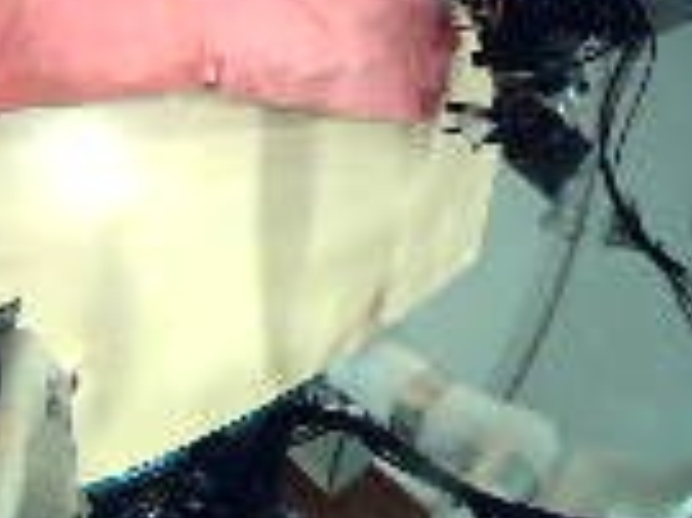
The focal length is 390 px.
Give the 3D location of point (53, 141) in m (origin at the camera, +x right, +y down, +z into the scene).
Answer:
(-0.140, -0.055, 0.147)

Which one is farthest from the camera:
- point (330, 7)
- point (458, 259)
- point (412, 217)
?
point (458, 259)

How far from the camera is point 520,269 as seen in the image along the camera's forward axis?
4.017 ft

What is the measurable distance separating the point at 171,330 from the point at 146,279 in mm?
53

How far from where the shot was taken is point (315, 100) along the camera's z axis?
10.53 inches

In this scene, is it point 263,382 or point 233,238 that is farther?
point 263,382

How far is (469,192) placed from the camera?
0.634 m

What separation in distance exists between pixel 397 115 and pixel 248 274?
20.1 centimetres

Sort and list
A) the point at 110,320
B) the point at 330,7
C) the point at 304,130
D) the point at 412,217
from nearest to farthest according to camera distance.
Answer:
1. the point at 110,320
2. the point at 330,7
3. the point at 304,130
4. the point at 412,217

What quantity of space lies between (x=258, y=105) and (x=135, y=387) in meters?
0.226

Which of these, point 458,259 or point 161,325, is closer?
point 161,325

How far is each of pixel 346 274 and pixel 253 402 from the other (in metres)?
0.159

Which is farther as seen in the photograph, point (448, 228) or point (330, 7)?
point (448, 228)

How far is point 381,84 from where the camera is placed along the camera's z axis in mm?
328

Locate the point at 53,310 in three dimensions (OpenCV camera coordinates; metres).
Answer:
(-0.163, 0.039, 0.184)

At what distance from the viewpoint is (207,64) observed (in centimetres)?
16.7

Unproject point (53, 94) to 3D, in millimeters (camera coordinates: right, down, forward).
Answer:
(-111, -63, 113)

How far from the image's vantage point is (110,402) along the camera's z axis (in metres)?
0.248

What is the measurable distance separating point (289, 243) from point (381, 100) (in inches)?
5.81

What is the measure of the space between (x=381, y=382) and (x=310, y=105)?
1.198ft

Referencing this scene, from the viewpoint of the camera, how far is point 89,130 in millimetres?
160

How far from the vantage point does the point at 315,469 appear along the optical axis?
4.685 ft

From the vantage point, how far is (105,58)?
0.381 feet
